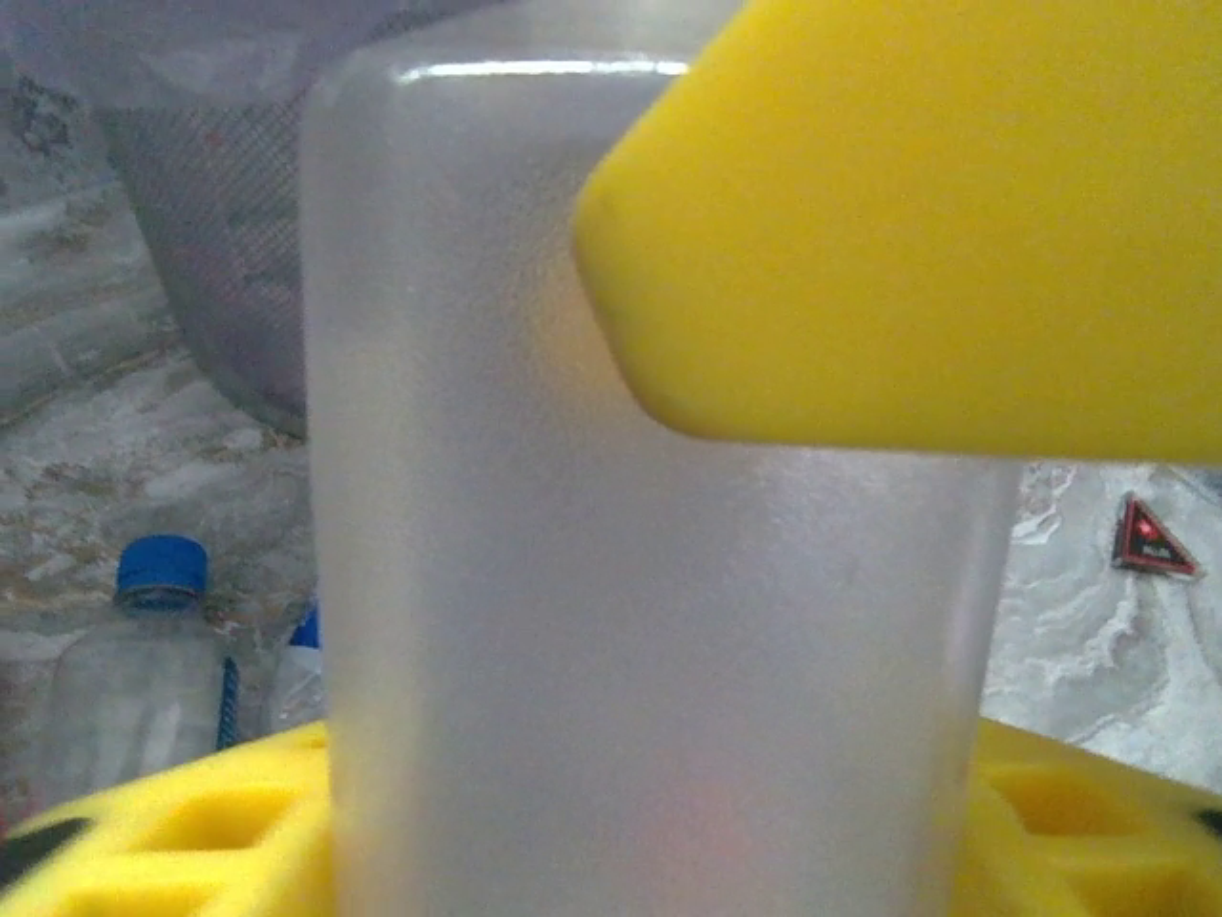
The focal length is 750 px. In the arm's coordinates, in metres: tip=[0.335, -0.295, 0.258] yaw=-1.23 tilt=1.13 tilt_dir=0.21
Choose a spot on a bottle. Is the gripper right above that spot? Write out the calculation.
Bottle: at (146, 686)
Spot straight below the gripper: (630, 741)
Offset right in the picture: about -0.119 m
Offset up in the picture: about 0.065 m
Picture right, in the arm's axes = (cos(yaw), sin(yaw)) = (cos(-1.23), sin(-1.23)) = (0.334, -0.942)
Picture up, in the arm's axes = (-sin(yaw), cos(yaw)) = (0.942, 0.334)
Move = offset right * picture right + offset up * picture up = -0.119 * (0.334, -0.942) + 0.065 * (0.942, 0.334) = (0.021, 0.134) m
New position = tip + move = (0.335, -0.295) + (0.021, 0.134) = (0.356, -0.161) m
Distance to move = sqrt(0.021^2 + 0.134^2) = 0.136 m
Lined up (within 0.02 m)? 0.136 >= 0.02, so no
